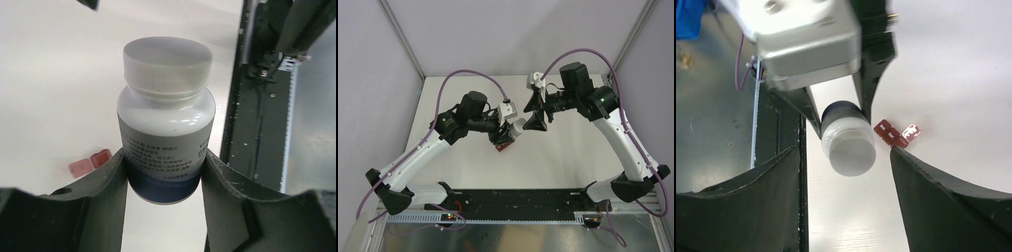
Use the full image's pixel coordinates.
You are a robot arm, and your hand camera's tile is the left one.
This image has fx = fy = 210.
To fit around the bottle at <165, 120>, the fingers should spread 5 centimeters.
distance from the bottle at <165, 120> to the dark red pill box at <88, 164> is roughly 34 centimeters
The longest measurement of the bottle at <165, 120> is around 10 centimeters.
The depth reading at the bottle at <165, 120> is 9 centimeters.
